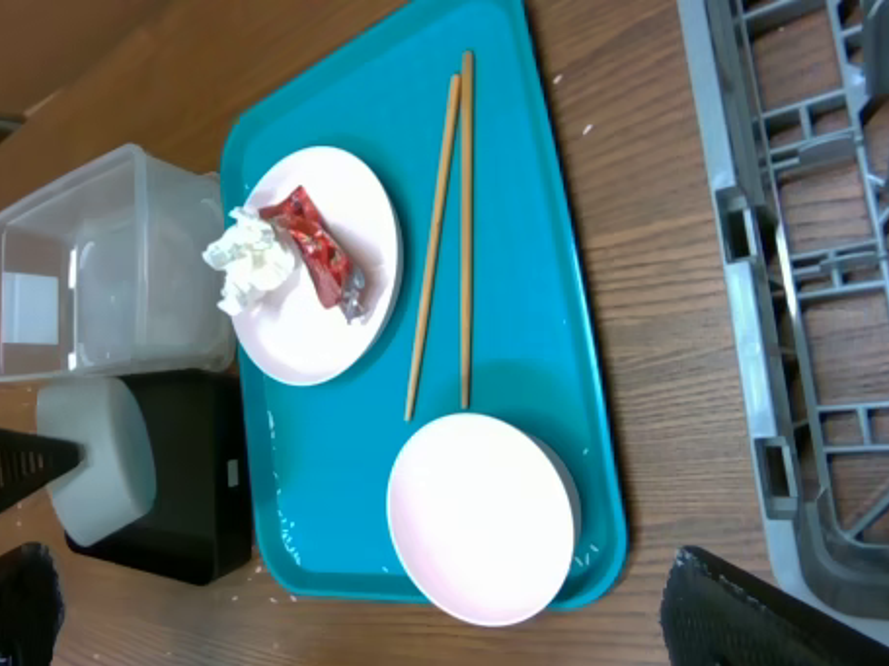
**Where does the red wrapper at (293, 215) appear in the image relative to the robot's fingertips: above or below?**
above

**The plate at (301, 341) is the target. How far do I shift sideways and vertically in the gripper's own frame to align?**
left: 50mm, down: 138mm

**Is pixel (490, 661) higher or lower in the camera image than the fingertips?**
lower

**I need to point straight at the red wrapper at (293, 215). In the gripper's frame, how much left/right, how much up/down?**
left: 56mm, down: 43mm

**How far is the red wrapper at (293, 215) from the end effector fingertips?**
441mm

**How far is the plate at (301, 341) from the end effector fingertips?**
424mm

